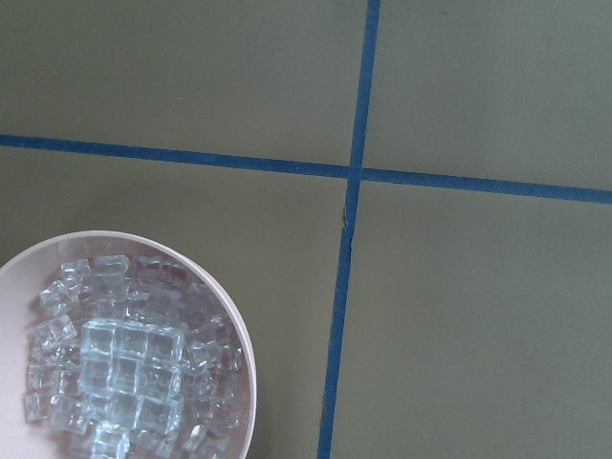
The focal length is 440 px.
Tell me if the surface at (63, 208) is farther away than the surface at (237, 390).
yes
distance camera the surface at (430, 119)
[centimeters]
From the lens, the surface at (430, 119) is about 35.6 cm away.
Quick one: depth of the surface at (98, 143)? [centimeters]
The range from the camera to the surface at (98, 143) is 38.0 cm.
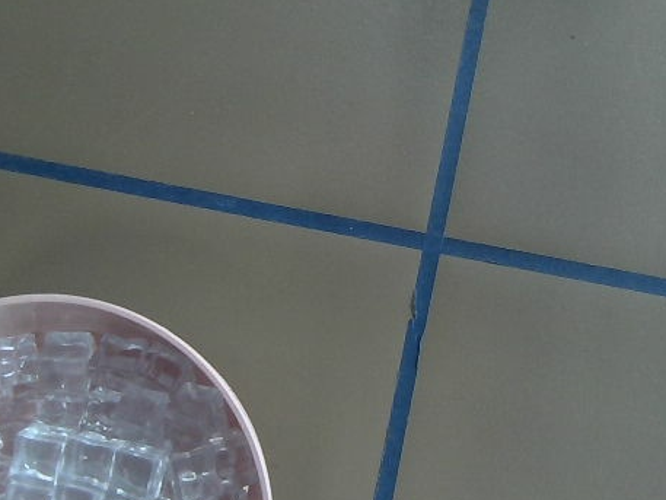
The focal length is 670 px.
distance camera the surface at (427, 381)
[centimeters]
From the lens, the surface at (427, 381) is about 37.6 cm away.
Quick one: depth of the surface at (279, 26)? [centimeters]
The range from the camera to the surface at (279, 26) is 40.5 cm.
